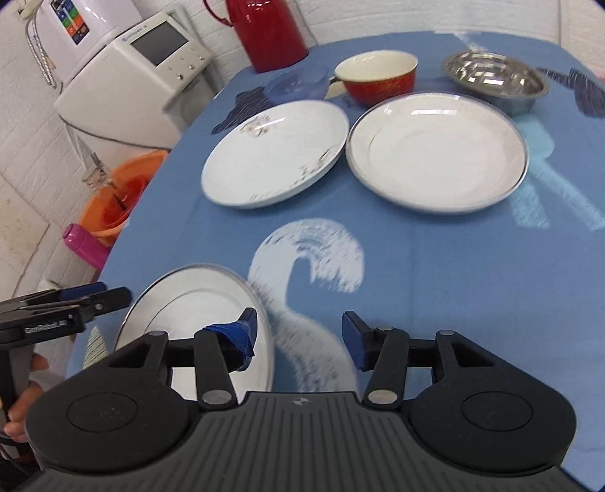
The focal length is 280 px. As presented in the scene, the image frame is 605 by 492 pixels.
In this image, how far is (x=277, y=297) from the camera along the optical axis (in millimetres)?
230

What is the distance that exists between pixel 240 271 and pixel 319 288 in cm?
8.1

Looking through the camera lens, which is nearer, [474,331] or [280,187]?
[474,331]

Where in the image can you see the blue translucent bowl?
(296,85)

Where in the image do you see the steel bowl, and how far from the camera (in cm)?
(495,81), 26.3 cm

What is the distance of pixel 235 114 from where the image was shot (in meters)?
0.464

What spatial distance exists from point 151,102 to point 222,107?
0.674 feet

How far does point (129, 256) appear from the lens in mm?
341

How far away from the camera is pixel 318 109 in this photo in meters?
0.320

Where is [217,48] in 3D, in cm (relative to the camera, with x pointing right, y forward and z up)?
(-23.6, 62.3, 55.0)

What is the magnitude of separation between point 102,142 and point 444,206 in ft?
2.977

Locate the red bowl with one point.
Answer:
(379, 78)

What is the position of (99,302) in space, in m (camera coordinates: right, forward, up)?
(-0.169, 0.188, -0.047)

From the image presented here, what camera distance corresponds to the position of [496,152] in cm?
21.5

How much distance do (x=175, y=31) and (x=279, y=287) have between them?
2.400 ft

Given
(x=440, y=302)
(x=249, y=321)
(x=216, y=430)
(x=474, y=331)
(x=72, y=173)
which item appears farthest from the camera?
(x=72, y=173)

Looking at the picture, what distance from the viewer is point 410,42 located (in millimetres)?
447

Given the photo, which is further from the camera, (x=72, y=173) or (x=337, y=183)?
(x=72, y=173)

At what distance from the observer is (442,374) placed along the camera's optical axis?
0.063 m

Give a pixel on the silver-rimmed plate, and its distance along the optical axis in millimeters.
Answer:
(439, 152), 248 millimeters

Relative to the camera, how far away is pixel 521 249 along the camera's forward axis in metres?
0.174
